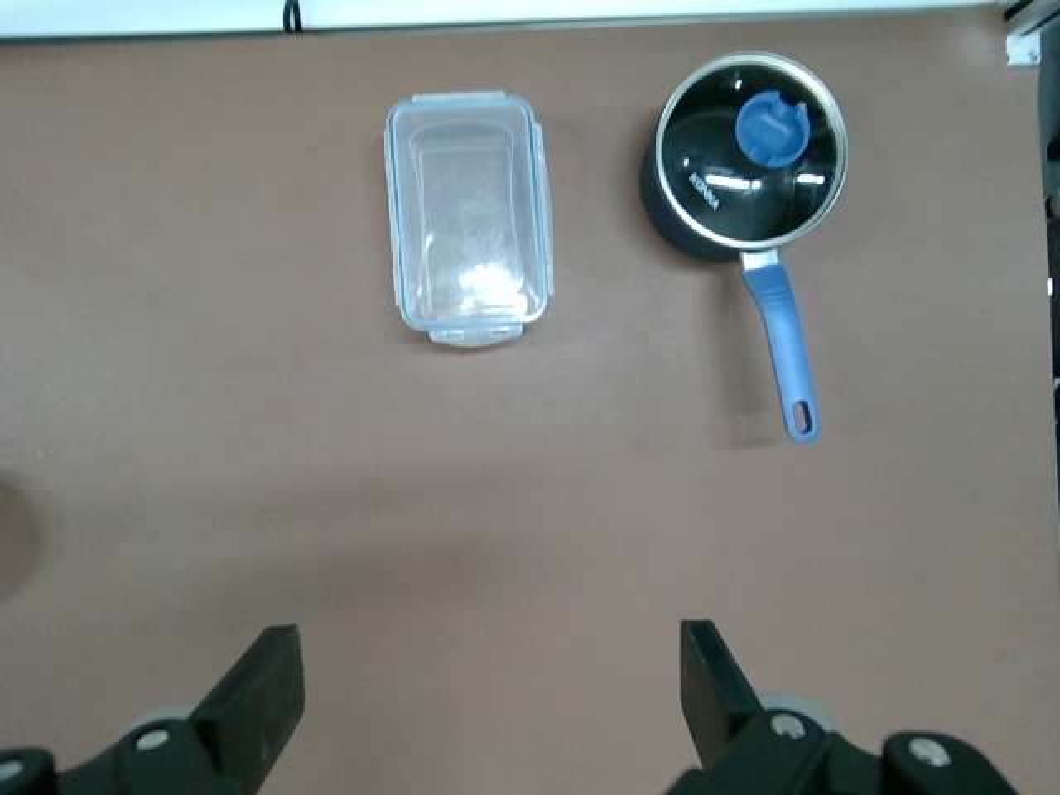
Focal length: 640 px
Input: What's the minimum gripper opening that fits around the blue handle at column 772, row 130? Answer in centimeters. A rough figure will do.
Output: Just about 6 cm.
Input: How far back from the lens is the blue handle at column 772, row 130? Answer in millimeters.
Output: About 541 mm.
